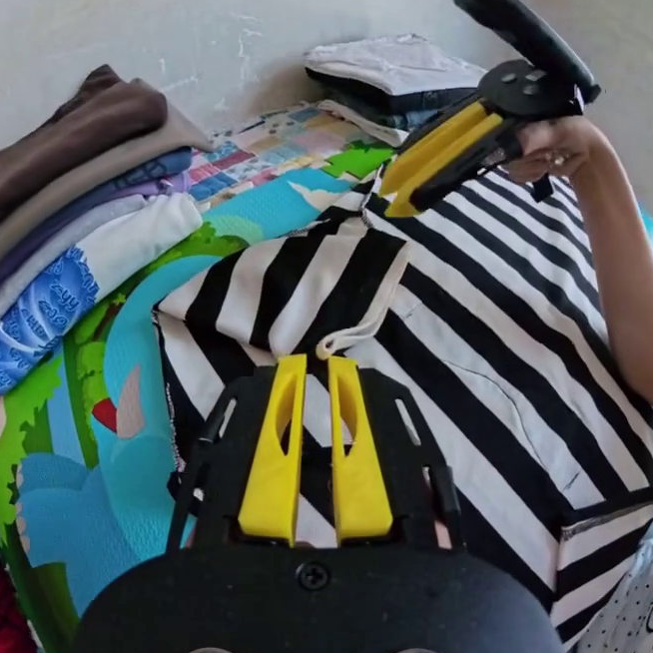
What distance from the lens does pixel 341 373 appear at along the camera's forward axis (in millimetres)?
109

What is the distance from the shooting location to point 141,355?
27.8cm

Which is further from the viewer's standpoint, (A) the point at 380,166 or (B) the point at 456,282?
(A) the point at 380,166

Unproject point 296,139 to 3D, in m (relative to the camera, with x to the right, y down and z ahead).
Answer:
(-0.065, -0.419, 0.551)

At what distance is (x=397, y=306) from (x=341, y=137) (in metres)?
0.47

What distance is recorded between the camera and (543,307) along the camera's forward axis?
0.918 feet

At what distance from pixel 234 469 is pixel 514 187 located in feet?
1.95

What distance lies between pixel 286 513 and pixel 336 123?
75.9cm

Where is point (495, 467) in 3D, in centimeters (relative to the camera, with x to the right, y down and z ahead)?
(15.1, 12.1, 20.1)

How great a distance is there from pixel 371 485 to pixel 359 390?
38 millimetres

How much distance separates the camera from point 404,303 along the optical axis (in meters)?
0.29

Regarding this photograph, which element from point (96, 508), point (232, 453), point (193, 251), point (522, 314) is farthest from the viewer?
point (193, 251)

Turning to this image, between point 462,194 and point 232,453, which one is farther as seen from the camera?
point 462,194

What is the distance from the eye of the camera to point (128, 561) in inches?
6.32

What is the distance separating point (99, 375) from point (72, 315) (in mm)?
96

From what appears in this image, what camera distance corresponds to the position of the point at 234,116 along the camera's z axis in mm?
591

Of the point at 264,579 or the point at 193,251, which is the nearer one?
the point at 264,579

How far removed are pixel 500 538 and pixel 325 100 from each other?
0.91 m

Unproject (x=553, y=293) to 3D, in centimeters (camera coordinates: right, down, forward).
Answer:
(29.0, -4.9, 29.0)

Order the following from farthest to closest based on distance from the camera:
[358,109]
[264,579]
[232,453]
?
[358,109]
[232,453]
[264,579]

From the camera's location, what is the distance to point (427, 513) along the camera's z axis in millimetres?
57

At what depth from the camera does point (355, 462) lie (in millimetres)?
72

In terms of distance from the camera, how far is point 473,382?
24.2 cm
